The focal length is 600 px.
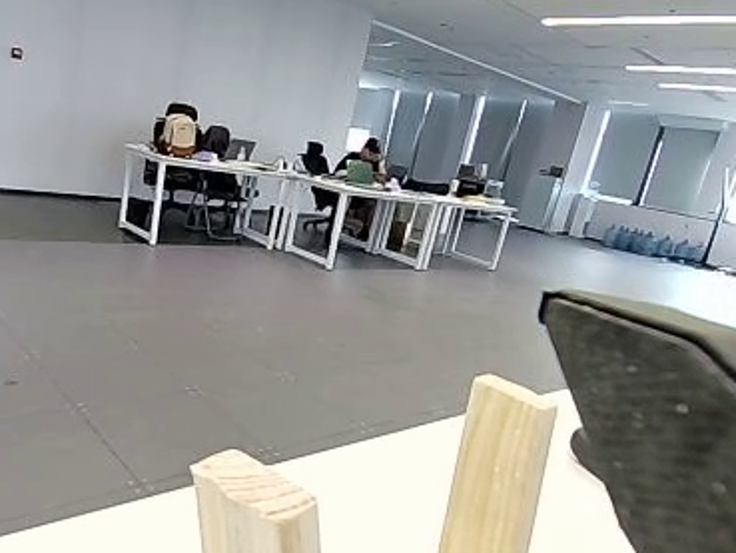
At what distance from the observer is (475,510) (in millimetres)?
234

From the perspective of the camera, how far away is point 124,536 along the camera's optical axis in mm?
427

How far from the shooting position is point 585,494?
26.32 inches

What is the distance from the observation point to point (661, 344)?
7.9 cm

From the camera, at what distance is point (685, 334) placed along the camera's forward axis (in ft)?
0.254

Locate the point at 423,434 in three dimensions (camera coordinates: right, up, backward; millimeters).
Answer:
(63, -184, -714)

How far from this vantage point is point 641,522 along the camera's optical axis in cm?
8.3

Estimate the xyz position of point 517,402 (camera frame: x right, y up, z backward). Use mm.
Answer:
(52, -45, -222)

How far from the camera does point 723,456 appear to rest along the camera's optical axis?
0.072m

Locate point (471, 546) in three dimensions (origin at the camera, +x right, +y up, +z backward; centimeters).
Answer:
(3.9, -10.3, -23.5)

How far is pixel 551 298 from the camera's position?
0.101 meters

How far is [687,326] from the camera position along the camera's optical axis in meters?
0.078
